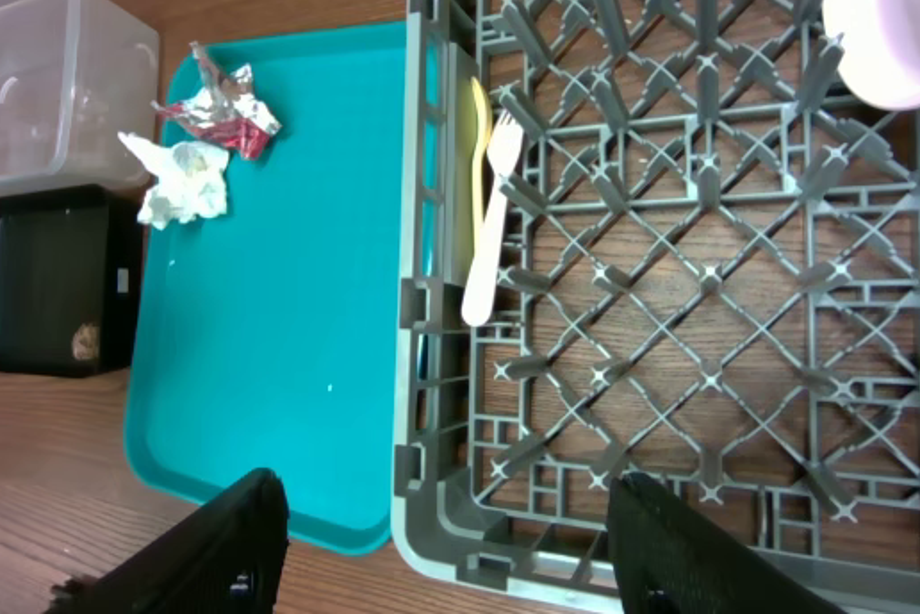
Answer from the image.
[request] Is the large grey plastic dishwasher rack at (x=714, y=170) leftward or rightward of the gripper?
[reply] Should be right.
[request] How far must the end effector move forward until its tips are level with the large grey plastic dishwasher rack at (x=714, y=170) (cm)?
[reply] Estimated 21.3 centimetres.
